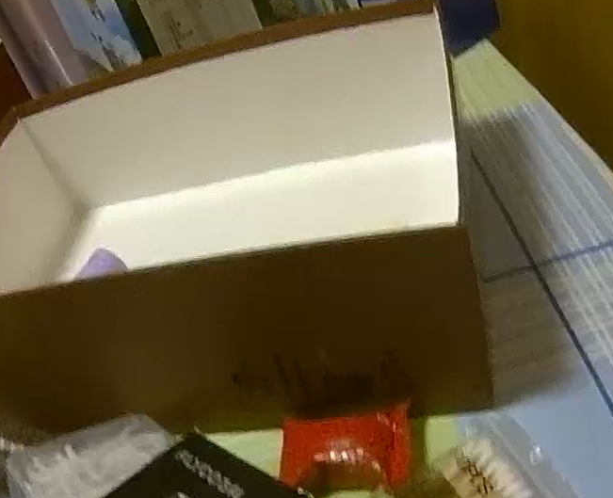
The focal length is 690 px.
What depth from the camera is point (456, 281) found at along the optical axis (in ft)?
0.908

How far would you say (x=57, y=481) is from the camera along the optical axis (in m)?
0.307

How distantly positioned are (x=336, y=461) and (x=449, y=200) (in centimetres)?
21.7

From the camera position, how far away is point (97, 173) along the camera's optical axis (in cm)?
56.5

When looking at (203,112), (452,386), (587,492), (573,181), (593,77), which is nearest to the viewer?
(587,492)

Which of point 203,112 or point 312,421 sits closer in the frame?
point 312,421

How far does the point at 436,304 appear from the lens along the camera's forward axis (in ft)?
0.941

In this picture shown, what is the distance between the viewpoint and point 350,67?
480 mm

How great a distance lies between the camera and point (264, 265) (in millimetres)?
284

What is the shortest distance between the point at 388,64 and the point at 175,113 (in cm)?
16.2

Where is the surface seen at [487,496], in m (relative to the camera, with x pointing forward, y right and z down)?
(0.268, 0.075, 0.099)

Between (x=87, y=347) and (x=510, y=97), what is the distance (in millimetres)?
385

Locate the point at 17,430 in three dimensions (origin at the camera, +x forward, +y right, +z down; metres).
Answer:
(0.359, -0.161, 0.097)

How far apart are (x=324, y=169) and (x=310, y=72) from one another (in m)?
0.079

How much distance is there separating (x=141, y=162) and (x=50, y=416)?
24.0 centimetres

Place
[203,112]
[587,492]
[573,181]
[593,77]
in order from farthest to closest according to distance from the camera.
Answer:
[593,77]
[203,112]
[573,181]
[587,492]

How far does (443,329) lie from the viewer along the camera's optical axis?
0.973 feet

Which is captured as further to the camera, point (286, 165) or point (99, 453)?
point (286, 165)

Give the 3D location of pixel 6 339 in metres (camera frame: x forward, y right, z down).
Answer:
(0.337, -0.154, 0.042)

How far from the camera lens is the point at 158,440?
345 millimetres

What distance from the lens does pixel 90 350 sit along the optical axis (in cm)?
33.4

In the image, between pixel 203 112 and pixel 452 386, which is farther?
pixel 203 112

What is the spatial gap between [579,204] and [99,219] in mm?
379
